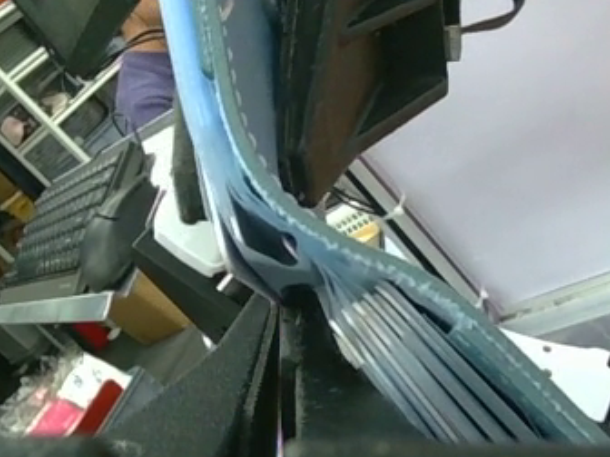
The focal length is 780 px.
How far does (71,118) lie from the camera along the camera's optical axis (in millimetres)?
4457

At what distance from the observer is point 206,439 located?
0.254 feet

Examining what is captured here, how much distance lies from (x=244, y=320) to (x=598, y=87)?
23.42 inches

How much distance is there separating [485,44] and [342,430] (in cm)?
61.9

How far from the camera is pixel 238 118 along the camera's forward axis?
0.14m

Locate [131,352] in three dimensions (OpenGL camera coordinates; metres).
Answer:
(-0.982, -0.704, -4.482)

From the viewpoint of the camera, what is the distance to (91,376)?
3.76 m

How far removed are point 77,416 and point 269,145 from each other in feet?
12.12

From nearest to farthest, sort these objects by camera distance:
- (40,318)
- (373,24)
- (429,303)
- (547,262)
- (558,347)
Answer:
(429,303)
(373,24)
(558,347)
(40,318)
(547,262)

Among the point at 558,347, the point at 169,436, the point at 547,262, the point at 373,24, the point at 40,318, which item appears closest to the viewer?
the point at 169,436

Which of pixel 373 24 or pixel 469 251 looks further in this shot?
pixel 469 251

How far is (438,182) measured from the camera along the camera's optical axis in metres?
0.77

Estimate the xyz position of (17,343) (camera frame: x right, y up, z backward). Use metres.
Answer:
(-1.713, -0.685, -4.705)

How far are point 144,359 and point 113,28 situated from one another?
382.3cm

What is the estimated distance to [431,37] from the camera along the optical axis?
0.19 meters

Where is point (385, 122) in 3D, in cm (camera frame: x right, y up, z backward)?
(1.9, 2.5, -18.3)

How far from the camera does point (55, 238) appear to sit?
764 mm

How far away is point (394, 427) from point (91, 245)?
0.55 m

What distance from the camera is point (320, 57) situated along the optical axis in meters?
0.14

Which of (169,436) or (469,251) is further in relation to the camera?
(469,251)

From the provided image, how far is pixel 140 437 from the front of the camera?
0.258 ft

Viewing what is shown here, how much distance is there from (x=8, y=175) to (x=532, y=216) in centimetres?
418.5

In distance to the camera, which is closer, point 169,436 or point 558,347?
point 169,436
